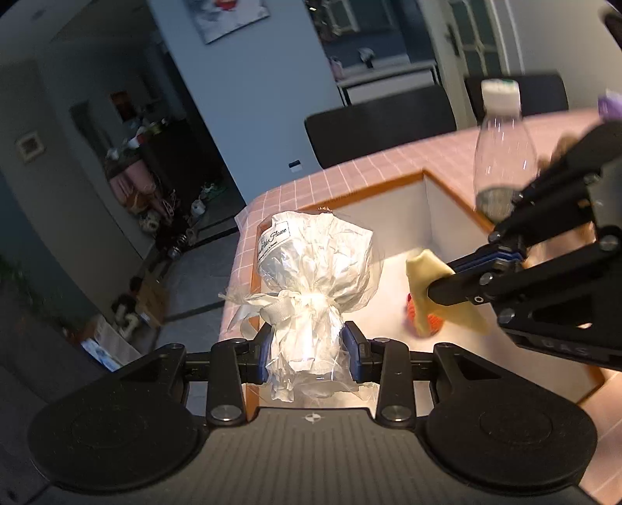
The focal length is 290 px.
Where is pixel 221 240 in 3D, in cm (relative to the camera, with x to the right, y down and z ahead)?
(-78.7, -14.8, 228.2)

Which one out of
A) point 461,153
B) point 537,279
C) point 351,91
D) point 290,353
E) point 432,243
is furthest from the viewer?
point 351,91

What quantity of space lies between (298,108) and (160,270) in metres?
1.70

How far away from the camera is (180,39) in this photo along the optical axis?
4.334 ft

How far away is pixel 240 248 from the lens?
530 millimetres

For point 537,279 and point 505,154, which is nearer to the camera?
point 537,279

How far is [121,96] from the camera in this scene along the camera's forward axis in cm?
236.1

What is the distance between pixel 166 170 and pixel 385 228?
9.384 feet

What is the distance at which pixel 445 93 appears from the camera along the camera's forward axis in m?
0.64

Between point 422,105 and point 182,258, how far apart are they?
2.22 m

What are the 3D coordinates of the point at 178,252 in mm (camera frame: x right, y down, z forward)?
(-1217, -54, 2346)

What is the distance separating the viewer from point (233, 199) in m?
2.87

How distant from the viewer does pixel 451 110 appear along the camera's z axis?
0.66m

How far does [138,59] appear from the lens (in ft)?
8.88

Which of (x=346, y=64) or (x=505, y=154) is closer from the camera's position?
(x=505, y=154)

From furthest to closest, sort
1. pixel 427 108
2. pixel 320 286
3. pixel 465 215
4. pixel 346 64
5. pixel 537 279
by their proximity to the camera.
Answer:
pixel 346 64, pixel 427 108, pixel 465 215, pixel 320 286, pixel 537 279

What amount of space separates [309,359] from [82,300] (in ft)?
7.15

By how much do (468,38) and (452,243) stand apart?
73.59 inches

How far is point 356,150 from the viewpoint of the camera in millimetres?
704

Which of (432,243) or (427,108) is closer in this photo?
(432,243)

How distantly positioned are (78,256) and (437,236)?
2270 millimetres

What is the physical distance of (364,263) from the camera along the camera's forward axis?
0.15 m

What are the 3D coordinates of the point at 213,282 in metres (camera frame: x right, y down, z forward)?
(-0.699, 0.160, 1.862)
